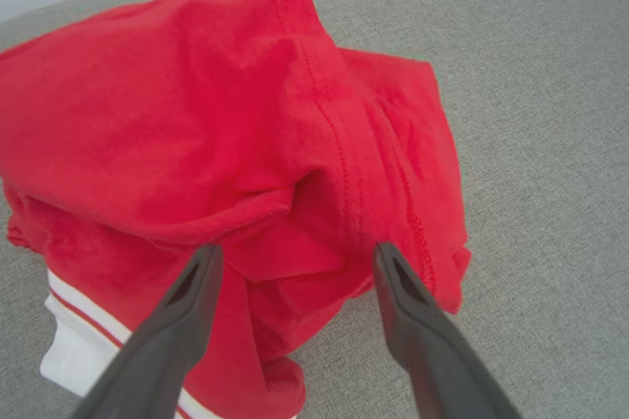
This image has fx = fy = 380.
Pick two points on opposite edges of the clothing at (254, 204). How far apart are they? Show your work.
Real size ~ 17.8 cm
Edge pixels: (49, 279), (451, 134)
Apparent size = sqrt((451 - 49)**2 + (279 - 134)**2) = 427 px
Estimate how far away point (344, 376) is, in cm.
19.0
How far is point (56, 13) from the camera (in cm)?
26.8
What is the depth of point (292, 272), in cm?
13.2
